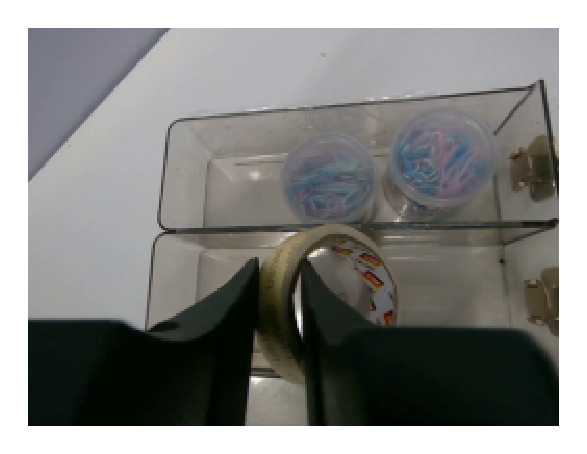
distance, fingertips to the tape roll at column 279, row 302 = 30 millimetres
